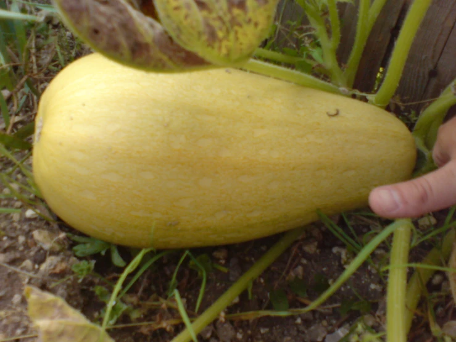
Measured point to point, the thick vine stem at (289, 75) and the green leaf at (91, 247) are 17.6 cm apart.
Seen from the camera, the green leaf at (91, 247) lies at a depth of 48.3 cm.
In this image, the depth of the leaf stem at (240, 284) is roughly 47.4 cm.
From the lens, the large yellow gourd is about 44.0 cm away.
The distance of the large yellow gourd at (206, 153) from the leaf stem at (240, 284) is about 9.5 cm.
